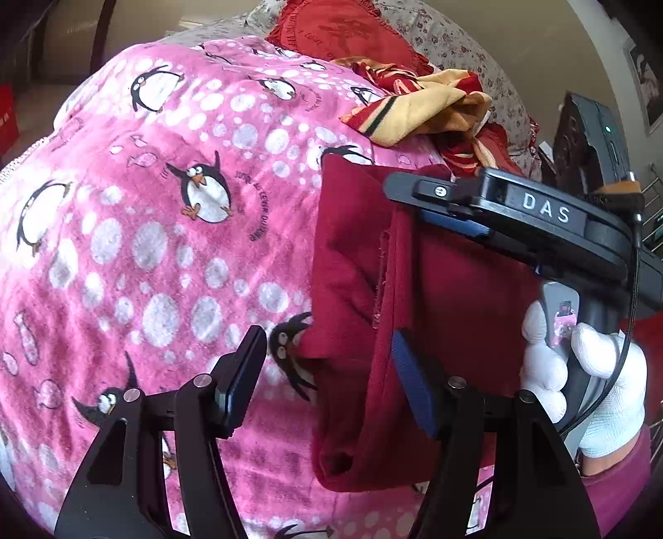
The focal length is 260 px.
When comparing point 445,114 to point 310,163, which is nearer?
point 310,163

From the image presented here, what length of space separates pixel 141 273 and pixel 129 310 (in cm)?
1.9

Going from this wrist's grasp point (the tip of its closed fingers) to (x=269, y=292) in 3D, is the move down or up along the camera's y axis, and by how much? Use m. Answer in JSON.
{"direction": "up", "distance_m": 0.023}

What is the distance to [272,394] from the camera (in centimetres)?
12.2

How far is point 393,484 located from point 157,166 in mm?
223

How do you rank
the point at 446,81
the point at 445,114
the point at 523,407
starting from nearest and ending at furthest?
the point at 523,407, the point at 445,114, the point at 446,81

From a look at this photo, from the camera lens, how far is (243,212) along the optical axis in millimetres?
146

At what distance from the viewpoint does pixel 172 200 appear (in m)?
0.118

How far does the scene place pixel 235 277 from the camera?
13.1cm

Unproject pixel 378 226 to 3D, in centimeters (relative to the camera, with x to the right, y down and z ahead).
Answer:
(3.2, -2.9, 15.9)

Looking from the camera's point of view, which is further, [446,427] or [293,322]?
[293,322]

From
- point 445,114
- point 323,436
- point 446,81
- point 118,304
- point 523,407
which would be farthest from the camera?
point 446,81

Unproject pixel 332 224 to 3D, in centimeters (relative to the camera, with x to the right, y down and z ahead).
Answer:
(0.3, -2.8, 14.9)

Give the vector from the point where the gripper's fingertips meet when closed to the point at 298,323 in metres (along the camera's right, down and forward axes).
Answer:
(-0.017, -0.005, 0.015)

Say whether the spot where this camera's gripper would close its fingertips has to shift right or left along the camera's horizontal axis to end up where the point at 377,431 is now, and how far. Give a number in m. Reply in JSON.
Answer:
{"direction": "right", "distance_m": 0.023}

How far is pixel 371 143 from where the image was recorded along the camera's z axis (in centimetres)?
20.8

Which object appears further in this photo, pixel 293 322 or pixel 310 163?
pixel 310 163

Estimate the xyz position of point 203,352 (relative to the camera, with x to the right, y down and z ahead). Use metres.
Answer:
(-0.060, 0.039, 0.109)

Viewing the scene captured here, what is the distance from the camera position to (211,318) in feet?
0.383

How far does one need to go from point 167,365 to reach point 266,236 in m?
0.093

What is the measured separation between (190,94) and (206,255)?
0.142 m

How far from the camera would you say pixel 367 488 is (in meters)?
0.095

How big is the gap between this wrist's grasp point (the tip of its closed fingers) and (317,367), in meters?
0.022

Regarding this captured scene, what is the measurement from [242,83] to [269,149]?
78 millimetres

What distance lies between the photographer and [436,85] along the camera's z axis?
219mm

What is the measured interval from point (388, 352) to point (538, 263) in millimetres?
123

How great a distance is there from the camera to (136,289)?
0.095 m
